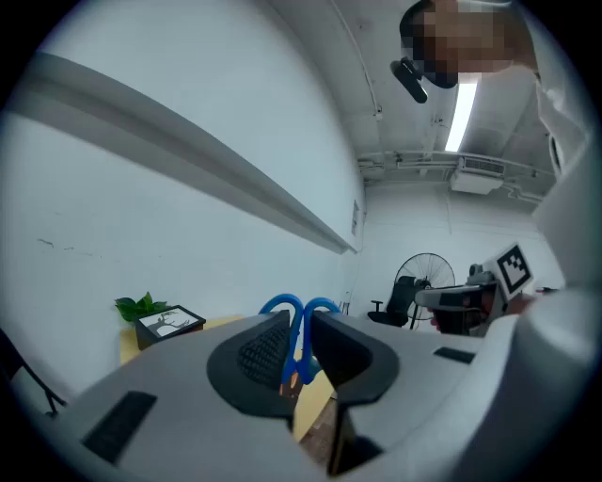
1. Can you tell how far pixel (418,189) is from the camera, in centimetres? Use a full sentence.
The estimated depth of pixel (418,189) from the camera is 251 centimetres.
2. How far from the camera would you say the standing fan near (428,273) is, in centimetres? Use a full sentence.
The range from the camera to the standing fan near (428,273) is 133 centimetres.
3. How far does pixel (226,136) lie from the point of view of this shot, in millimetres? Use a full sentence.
Seen from the camera, pixel (226,136) lies at a depth of 439 millimetres.
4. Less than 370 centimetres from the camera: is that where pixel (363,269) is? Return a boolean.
True
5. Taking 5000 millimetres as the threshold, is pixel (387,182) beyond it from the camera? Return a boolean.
False
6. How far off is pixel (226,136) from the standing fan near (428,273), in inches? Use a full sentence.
The actual distance between the standing fan near (428,273) and pixel (226,136) is close to 85 inches.
